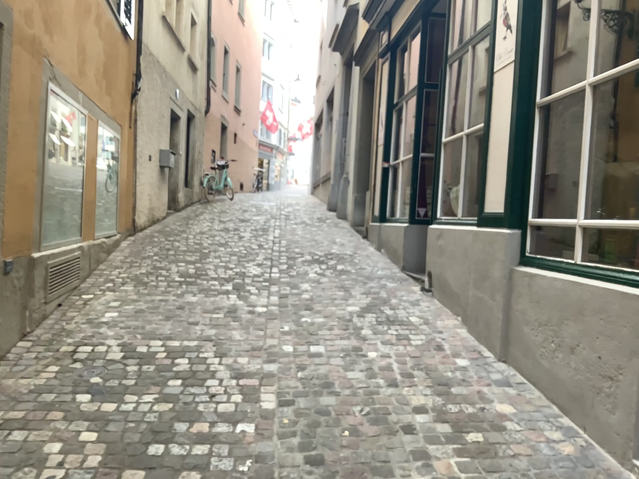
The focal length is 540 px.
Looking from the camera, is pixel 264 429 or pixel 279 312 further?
pixel 279 312

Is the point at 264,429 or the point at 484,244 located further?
the point at 484,244

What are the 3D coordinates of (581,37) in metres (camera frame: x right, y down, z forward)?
(1.56, -1.18, 3.13)

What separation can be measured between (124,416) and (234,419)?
0.54 meters

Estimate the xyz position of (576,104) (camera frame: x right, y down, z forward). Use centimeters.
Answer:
(156, -80, 319)

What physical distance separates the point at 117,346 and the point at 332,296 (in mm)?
2010

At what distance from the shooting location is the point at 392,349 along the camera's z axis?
363cm

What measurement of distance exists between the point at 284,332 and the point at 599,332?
83.0 inches

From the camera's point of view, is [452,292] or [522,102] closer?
[522,102]

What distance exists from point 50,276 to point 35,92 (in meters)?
1.41

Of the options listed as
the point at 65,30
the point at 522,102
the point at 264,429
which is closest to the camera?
the point at 264,429

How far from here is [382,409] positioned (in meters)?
2.78

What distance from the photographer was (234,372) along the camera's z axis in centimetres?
320

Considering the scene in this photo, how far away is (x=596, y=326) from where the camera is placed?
253 centimetres

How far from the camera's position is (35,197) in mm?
3697

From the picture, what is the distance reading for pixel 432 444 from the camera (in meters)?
2.45

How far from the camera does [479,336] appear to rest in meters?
3.82

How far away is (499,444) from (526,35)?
2.46m

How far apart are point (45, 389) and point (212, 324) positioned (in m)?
1.35

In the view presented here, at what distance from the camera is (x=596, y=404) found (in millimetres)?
2500

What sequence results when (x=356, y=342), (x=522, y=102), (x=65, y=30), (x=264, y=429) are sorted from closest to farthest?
(x=264, y=429)
(x=522, y=102)
(x=356, y=342)
(x=65, y=30)

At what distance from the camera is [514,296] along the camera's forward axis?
132 inches

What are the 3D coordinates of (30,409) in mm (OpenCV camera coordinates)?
(-1408, 839, 2662)
